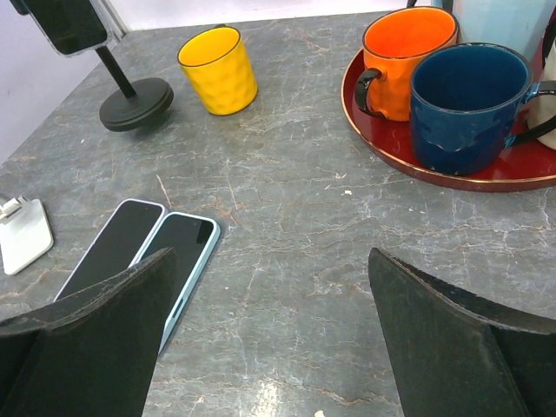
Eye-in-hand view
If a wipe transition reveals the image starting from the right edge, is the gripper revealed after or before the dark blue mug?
after

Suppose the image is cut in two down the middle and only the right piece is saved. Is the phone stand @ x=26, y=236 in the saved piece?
no

